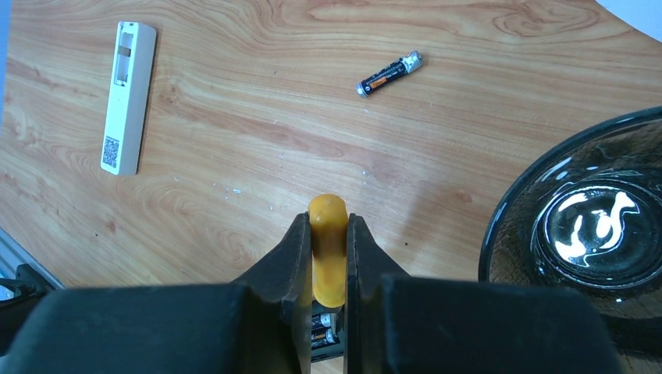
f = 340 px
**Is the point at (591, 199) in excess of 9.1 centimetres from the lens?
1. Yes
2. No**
1

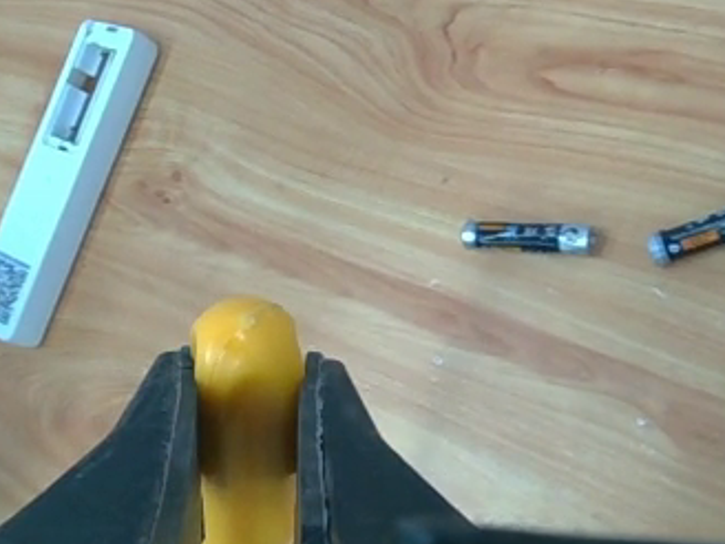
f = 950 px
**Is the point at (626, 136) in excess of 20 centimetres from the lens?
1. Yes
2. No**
1

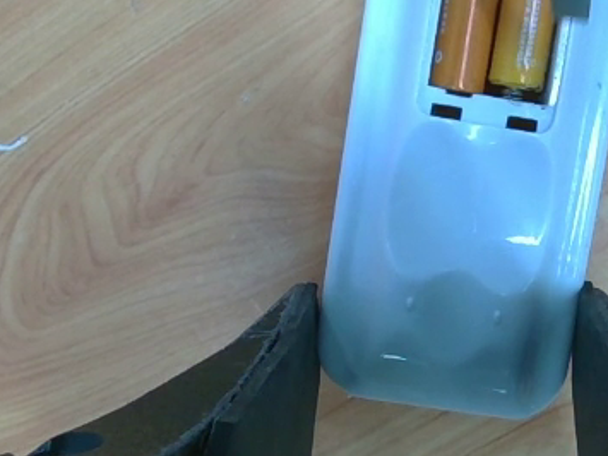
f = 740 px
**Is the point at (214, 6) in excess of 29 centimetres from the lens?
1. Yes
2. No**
2

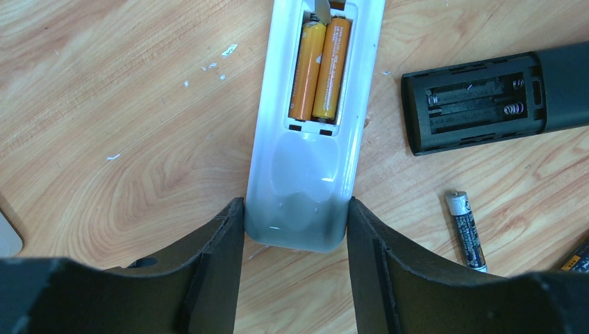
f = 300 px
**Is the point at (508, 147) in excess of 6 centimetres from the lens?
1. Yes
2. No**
1

